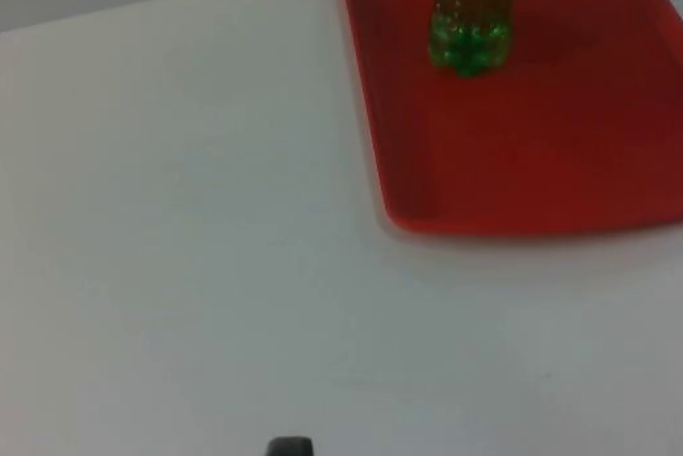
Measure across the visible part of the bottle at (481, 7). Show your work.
Physical span ~ 5.4 cm
Endpoints: (435, 4), (510, 9)
Apparent span = sqrt((510 - 435)**2 + (9 - 4)**2) = 75 px
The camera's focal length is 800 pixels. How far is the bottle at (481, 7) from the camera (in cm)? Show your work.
Distance = focal length * physical span / apparent span = 800 * 5.4 / 75 = 57.6 cm
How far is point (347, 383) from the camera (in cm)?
45.9
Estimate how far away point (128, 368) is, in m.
0.47
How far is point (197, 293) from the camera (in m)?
0.51
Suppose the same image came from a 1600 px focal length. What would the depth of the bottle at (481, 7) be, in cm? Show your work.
Distance = focal length * physical span / apparent span = 1600 * 5.4 / 75 = 115.2 cm
